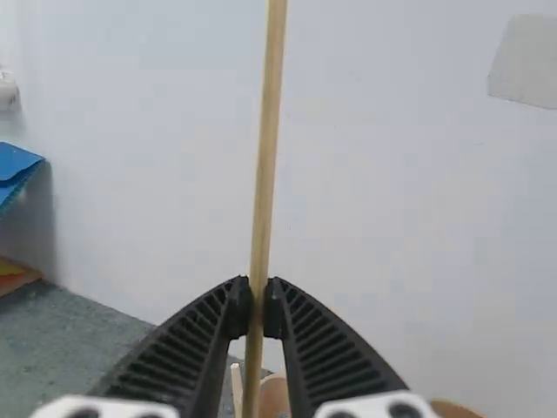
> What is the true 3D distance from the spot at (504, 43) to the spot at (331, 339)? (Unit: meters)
About 0.284 m
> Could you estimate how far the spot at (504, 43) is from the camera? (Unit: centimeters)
About 28.5 cm
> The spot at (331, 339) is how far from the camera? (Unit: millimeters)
About 96 mm
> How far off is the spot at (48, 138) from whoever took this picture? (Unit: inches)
About 18.2 in
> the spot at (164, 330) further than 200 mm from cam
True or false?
False
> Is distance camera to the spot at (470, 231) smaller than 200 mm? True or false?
False
